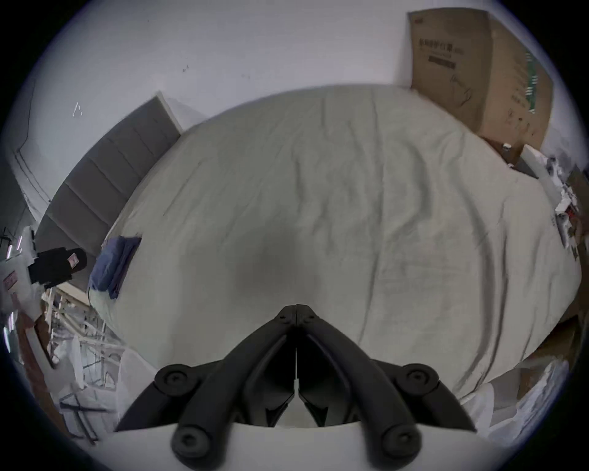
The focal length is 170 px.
<question>In three-dimensional space, how far apart are the spot at pixel (200, 287) and the spot at pixel (144, 245)? No need to be exact.</question>
<answer>Approximately 0.25m.</answer>
<question>Need depth of the spot at pixel (244, 307) from the camera. No need to be exact.</question>
<answer>Approximately 0.20m.</answer>
<question>In this photo, does the spot at pixel (144, 245) lie less than 0.22m from the point the shot was taken from? (yes/no)</question>
<answer>No.</answer>
<question>Depth to the spot at pixel (346, 264), please. No need to be exact.</question>
<answer>Approximately 0.20m.</answer>
<question>Is the spot at pixel (372, 98) out past 0.28m from the camera? (yes/no)</question>
<answer>Yes.</answer>
<question>The spot at pixel (200, 287) vs the spot at pixel (344, 324), which is nearer the lens?</question>
<answer>The spot at pixel (344, 324).</answer>
<question>Roughly how far is the spot at pixel (420, 241) from the spot at pixel (346, 264) in the actual scene? No need to be exact.</question>
<answer>Approximately 0.11m.</answer>
<question>depth from camera for the spot at pixel (420, 241)
No need to be exact.</question>
<answer>Approximately 0.19m.</answer>
